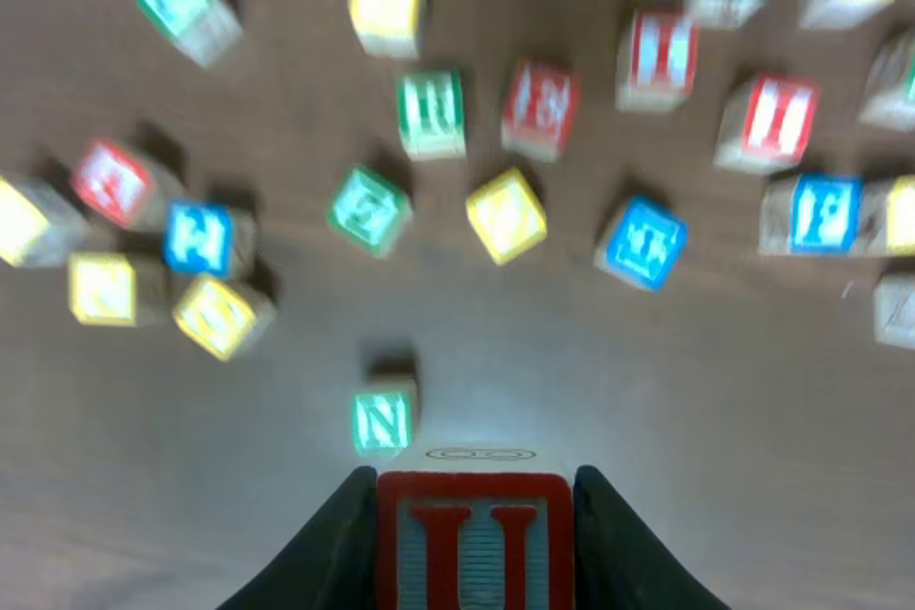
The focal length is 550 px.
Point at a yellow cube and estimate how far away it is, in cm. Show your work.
Pixel: (221, 310)
Opposite edges: (200, 343), (244, 285)
Size in pixels = √((244 − 200)² + (343 − 285)²) = 73 px
Actual size ≈ 3.5 cm
Depth = focal length × actual size ÷ size in pixels = 550 × 3.5 ÷ 73 = 26.4 cm
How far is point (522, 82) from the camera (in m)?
0.26
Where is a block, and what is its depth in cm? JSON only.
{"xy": [17, 214], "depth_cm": 26.6}
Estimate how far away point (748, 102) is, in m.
0.26
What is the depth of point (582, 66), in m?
0.28
